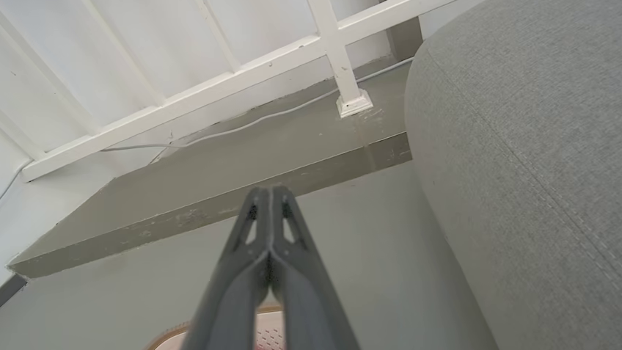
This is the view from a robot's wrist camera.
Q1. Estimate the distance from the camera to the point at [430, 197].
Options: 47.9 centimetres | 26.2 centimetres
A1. 47.9 centimetres

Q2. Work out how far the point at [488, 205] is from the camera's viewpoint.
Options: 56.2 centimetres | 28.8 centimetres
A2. 28.8 centimetres

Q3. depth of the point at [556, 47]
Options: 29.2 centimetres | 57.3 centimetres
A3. 29.2 centimetres

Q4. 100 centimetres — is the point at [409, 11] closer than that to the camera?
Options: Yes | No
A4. Yes

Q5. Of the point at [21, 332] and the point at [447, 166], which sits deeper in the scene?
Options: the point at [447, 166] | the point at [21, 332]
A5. the point at [21, 332]

